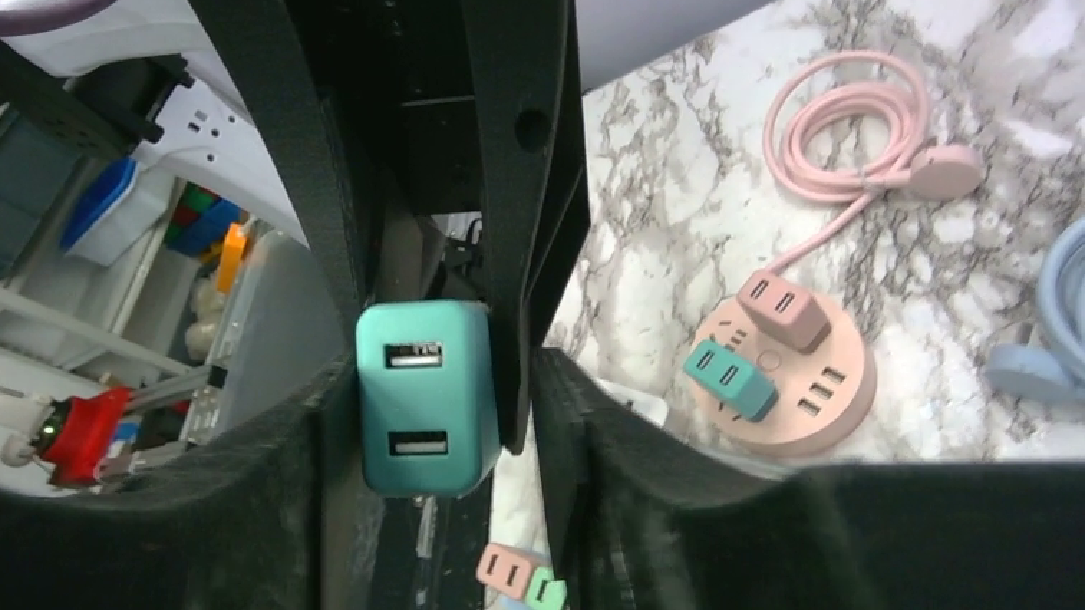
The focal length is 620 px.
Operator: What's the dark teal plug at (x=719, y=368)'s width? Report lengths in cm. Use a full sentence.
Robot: From the image, the width of the dark teal plug at (x=719, y=368) is estimated at 2.7 cm.
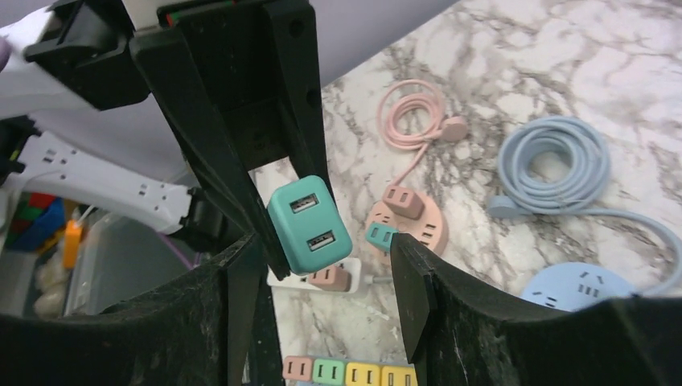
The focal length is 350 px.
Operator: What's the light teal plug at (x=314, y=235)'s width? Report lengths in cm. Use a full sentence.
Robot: From the image, the width of the light teal plug at (x=314, y=235) is estimated at 2.9 cm.
